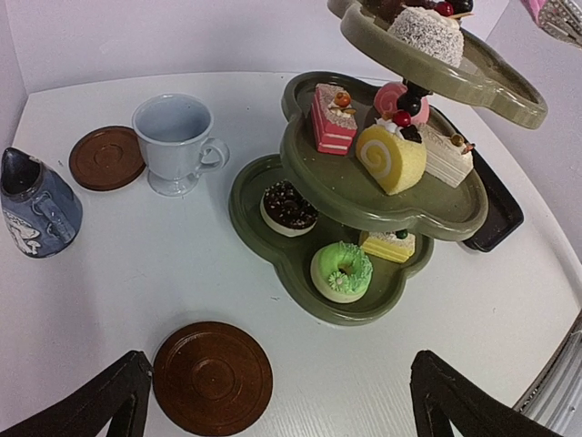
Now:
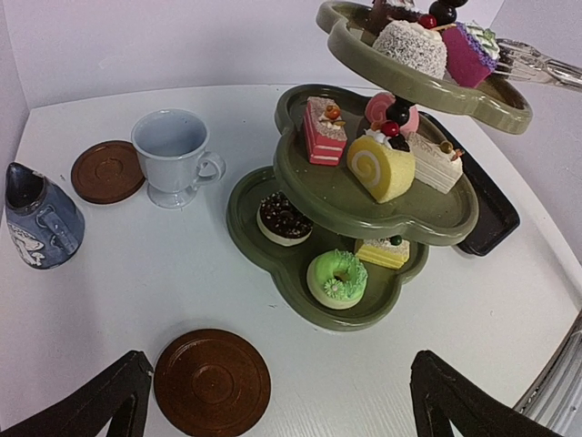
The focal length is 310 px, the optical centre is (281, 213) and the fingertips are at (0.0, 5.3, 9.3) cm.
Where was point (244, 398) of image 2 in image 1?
[245, 394]
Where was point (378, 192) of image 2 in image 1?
[388, 183]
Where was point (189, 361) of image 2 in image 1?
[189, 355]
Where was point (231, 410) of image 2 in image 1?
[232, 406]
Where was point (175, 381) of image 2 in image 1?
[175, 376]
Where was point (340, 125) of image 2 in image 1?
[350, 113]
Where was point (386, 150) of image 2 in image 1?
[398, 140]
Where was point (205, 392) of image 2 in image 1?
[206, 388]
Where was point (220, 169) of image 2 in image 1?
[224, 156]
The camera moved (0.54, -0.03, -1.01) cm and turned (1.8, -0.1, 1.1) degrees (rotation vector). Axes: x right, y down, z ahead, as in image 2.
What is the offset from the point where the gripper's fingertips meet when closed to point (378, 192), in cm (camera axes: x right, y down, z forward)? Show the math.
Same point in image 1: (388, 183)
Lens distortion: too large to triangulate
Depth ≈ 25.2 cm
Right of the camera ≈ 8.2 cm
Down from the camera ≈ -1.8 cm
Offset = (right, down, depth) − fingertips = (8.2, -1.8, 25.2) − (0.0, 5.3, 9.3) = (8.2, -7.1, 15.9) cm
Between the fingers? no
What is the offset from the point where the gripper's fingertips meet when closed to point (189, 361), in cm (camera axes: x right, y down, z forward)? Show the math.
Same point in image 1: (189, 355)
Lens distortion: too large to triangulate
Depth ≈ 25.8 cm
Right of the camera ≈ -8.6 cm
Down from the camera ≈ 13.8 cm
Offset = (right, down, depth) − fingertips = (-8.6, 13.8, 25.8) − (0.0, 5.3, 9.3) = (-8.6, 8.5, 16.5) cm
Between the fingers? no
